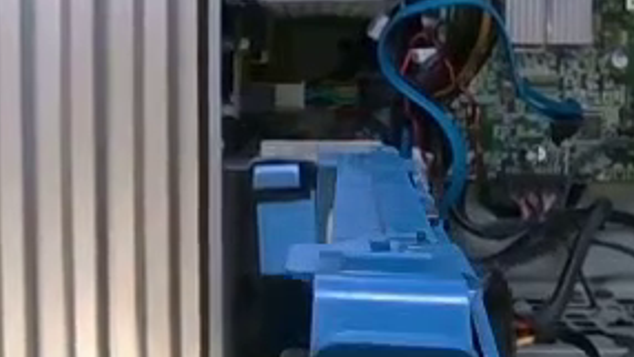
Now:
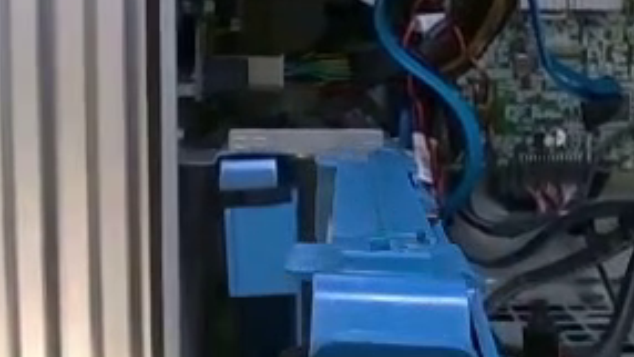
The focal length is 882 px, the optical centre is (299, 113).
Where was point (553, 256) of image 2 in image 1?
[534, 256]
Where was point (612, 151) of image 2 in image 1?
[587, 166]
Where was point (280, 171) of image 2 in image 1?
[301, 174]
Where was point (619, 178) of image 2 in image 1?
[594, 189]
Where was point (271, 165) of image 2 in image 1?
[294, 169]
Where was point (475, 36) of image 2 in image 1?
[463, 68]
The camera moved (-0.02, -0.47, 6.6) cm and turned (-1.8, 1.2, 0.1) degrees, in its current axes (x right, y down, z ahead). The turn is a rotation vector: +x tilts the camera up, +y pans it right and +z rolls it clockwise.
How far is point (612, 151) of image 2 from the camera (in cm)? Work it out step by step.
In image 1: (587, 166)
Lens distortion: small
Corrected for the turn = (587, 166) rotated by (1.8, -1.2, -0.1) degrees = (566, 137)
Shift in x = 566 − 612 = -46 px
Pixels from centre = 566 − 299 = 267 px
Depth = (focal length × move right − pixels from centre × move ahead) / shift = (882 × (-0.02) − 267 × 6.6) / (-46) = (-17.64 − 1762.2) / (-46) = -1779.84 / (-46) = 38.7 cm
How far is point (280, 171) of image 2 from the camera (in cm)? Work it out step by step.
In image 1: (301, 174)
Lens distortion: small
Corrected for the turn = (301, 174) rotated by (1.8, -1.2, -0.1) degrees = (283, 146)
Shift in y = 146 − 171 = -25 px
Pixels from centre = 146 − 113 = 33 px
Depth = (focal length × move down − pixels from centre × move ahead) / shift = (882 × (-0.47) − 33 × 6.6) / (-25) = (-414.54 − 217.8) / (-25) = -632.34 / (-25) = 25.3 cm
